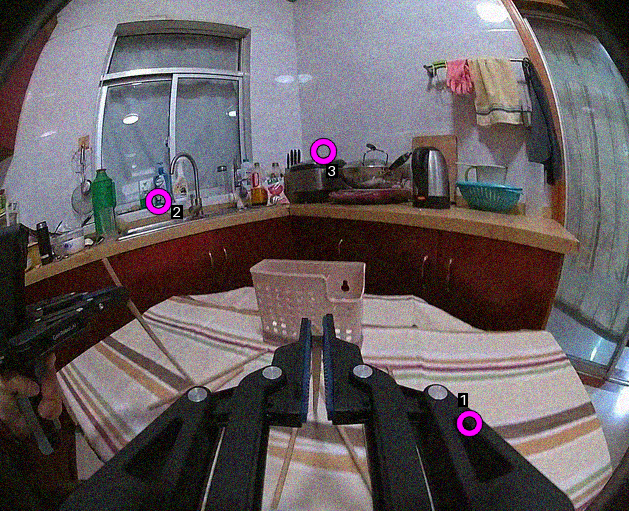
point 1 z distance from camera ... 0.042 m
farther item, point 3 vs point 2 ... Point 3
